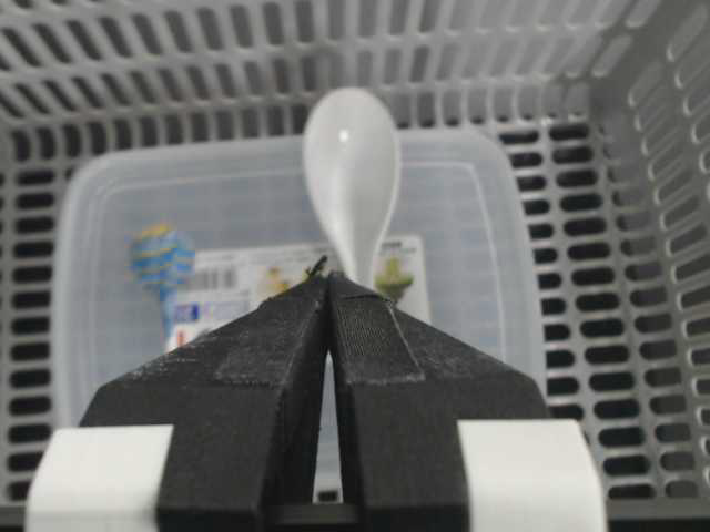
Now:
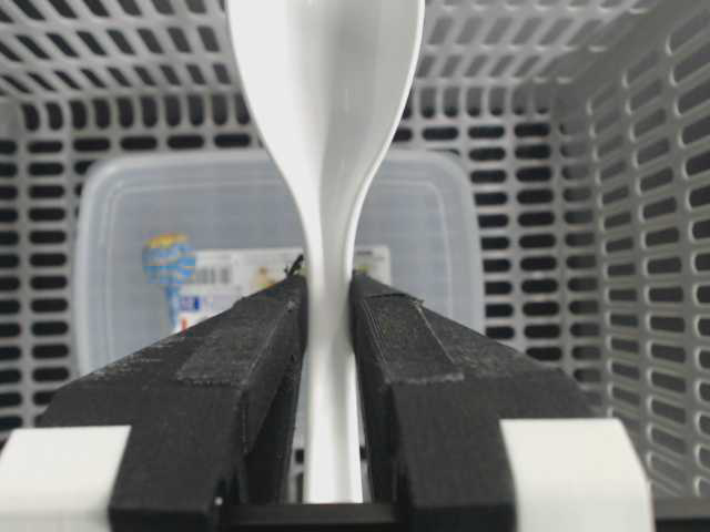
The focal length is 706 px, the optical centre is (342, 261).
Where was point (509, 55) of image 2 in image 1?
[538, 41]
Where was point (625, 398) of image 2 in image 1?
out of view
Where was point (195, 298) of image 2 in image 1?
[194, 306]
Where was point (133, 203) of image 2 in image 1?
[123, 202]
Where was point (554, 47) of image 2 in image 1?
[587, 24]
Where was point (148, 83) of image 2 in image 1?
[145, 93]
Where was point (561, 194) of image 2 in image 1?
[611, 196]
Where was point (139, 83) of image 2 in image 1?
[135, 93]
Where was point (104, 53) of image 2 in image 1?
[96, 56]
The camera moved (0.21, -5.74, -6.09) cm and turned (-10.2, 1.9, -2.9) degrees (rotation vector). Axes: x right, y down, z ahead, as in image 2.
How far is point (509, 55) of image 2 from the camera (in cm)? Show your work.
Same point in image 1: (538, 41)
Lens distortion: small
Without the rotation = (538, 41) rotated by (10.2, -1.9, 2.9) degrees = (541, -93)
Parallax in y = -93 - 55 = -148 px
Pixels from centre = -93 - 261 = -354 px
Depth = (focal length · move down - pixels from centre · move ahead) / parallax = (706 · (-5.74) - (-354) · (-6.09)) / (-148) = (-4052.44 - 2155.86) / (-148) = -6208.3 / (-148) = 41.9 cm
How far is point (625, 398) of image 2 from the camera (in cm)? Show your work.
Same point in image 1: out of view, so can't triangulate
Depth ≈ 42.9 cm
